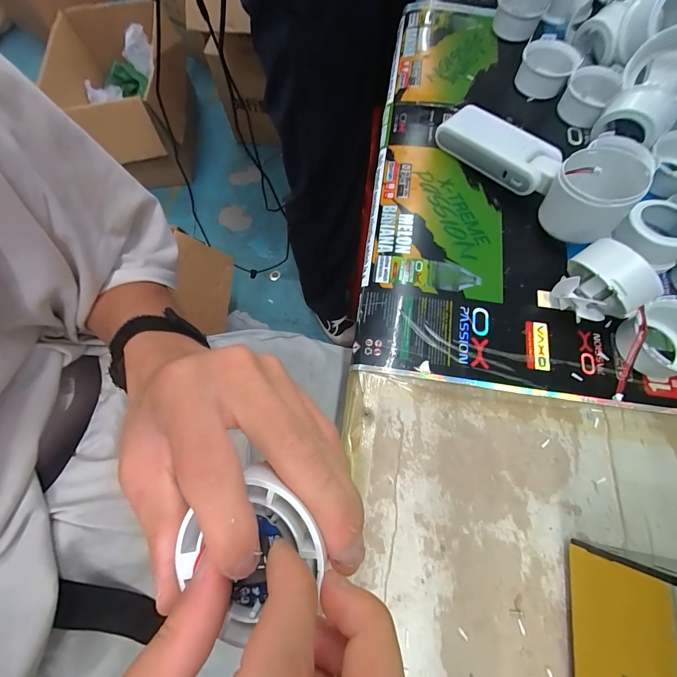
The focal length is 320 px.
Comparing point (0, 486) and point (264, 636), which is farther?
point (0, 486)

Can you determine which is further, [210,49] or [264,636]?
[210,49]

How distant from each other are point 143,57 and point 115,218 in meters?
1.425

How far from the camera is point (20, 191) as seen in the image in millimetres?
181

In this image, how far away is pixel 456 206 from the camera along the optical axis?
28.6 cm

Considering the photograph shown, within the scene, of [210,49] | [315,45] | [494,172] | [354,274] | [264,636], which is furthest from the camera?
[210,49]

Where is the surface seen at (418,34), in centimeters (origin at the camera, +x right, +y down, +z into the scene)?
(9.4, -36.0, 38.1)

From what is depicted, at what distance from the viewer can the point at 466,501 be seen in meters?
0.211

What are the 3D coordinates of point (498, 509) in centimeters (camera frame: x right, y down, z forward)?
(10.4, 11.1, 20.9)

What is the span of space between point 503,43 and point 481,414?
0.427 metres

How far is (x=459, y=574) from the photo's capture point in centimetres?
19.7

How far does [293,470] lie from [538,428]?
0.194 metres

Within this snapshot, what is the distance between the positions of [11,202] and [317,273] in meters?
0.726

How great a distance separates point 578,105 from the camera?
30.3cm

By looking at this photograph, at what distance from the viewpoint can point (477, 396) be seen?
0.232 meters

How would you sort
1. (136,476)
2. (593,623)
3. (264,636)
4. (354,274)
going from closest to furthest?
(264,636) → (136,476) → (593,623) → (354,274)

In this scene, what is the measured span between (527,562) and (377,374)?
0.147m

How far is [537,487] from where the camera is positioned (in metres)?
0.213

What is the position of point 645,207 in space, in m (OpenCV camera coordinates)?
(0.239, -0.102, 0.250)

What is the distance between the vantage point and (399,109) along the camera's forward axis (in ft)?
1.097

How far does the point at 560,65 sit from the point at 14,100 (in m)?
0.468

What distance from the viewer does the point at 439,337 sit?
9.67 inches

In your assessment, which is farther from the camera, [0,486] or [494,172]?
[494,172]
